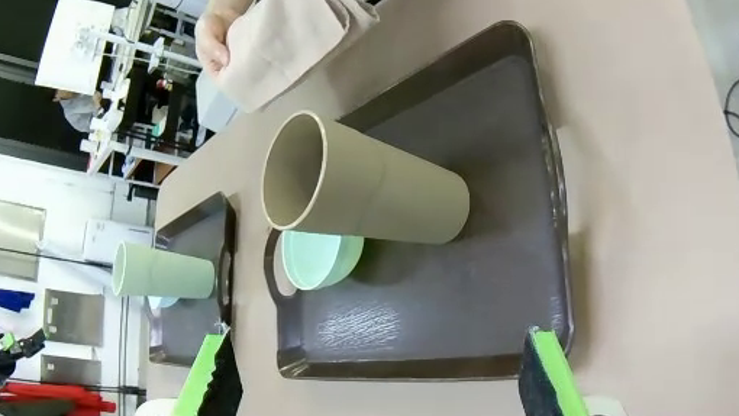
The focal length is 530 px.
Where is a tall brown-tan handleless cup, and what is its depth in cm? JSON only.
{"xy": [333, 179], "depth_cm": 33.8}
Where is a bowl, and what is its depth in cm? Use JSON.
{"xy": [318, 261], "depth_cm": 54.1}
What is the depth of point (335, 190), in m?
0.341
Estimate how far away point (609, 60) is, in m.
0.361
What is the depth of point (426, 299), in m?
0.464
